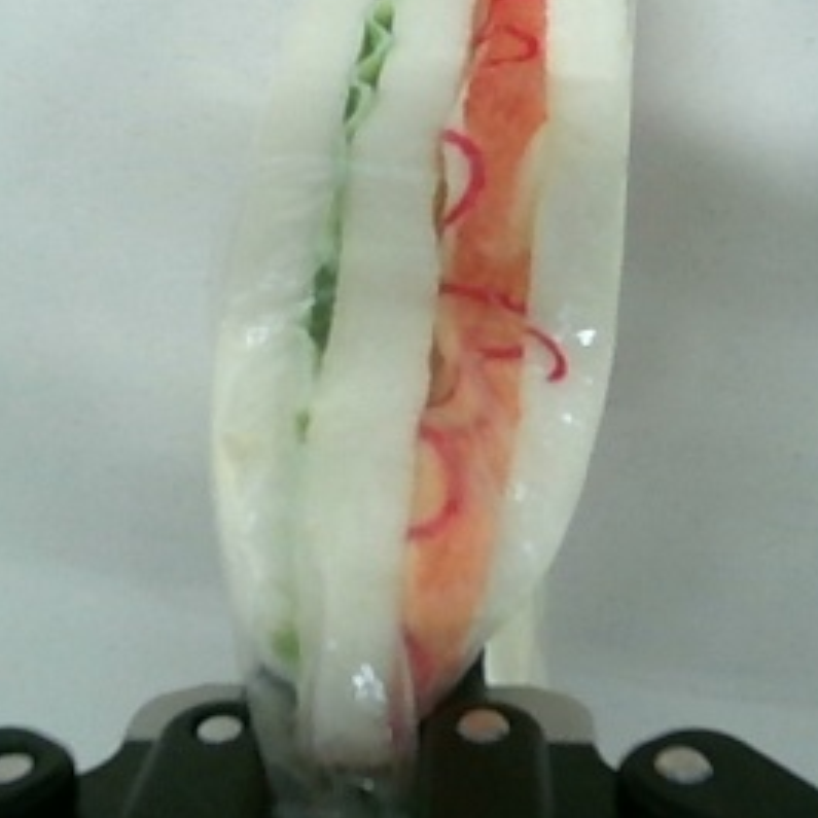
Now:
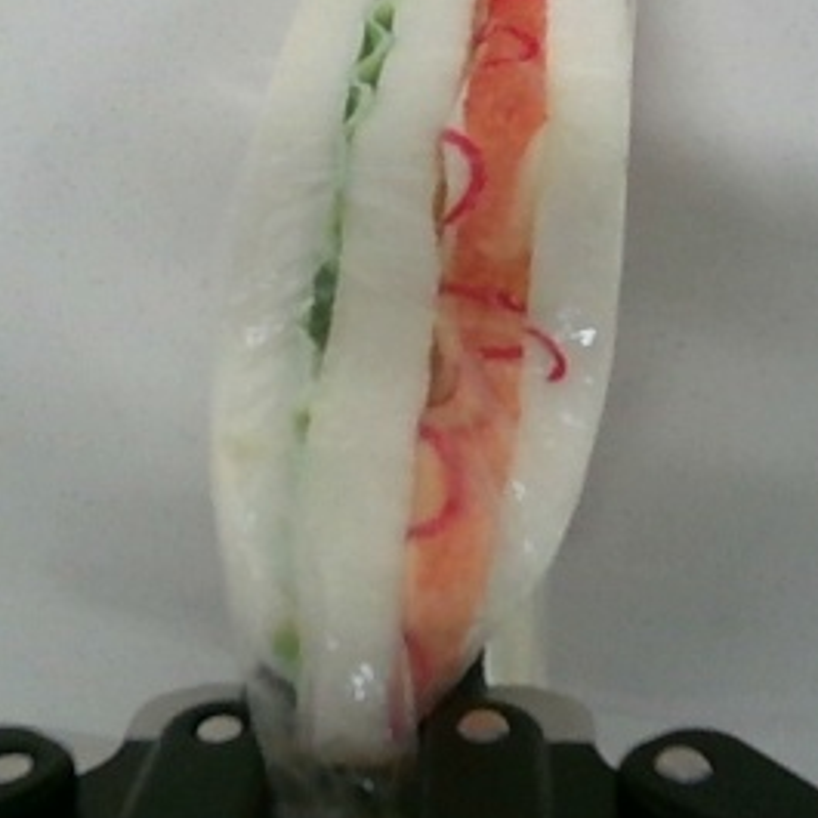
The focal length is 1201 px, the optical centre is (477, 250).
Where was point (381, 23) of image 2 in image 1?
moved
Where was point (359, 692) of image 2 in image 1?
moved
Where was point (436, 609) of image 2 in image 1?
moved
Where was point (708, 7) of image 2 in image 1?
out of view
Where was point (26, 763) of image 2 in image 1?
on the gripper
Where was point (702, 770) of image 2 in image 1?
on the gripper
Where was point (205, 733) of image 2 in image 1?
on the gripper
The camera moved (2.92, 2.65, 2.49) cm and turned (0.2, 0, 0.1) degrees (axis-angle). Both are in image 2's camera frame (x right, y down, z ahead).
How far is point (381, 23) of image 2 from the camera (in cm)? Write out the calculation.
Match in image 1: it moved, so can't triangulate
Depth by eye ~ 17.3 cm
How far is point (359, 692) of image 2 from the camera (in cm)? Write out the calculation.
Match in image 1: it moved, so can't triangulate
Depth by eye ~ 13.1 cm
